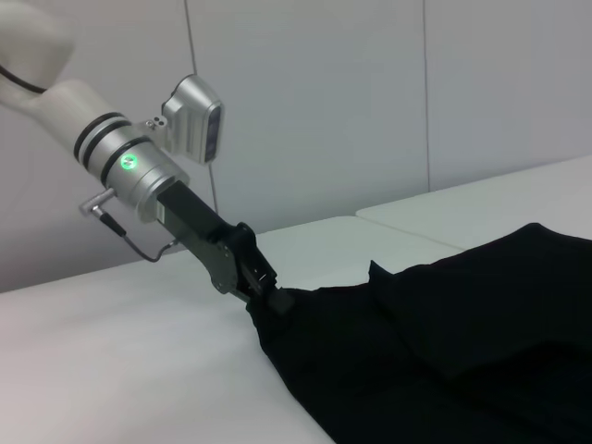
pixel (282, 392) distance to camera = 407 mm
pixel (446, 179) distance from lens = 1000 mm
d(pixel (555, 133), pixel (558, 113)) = 38 mm
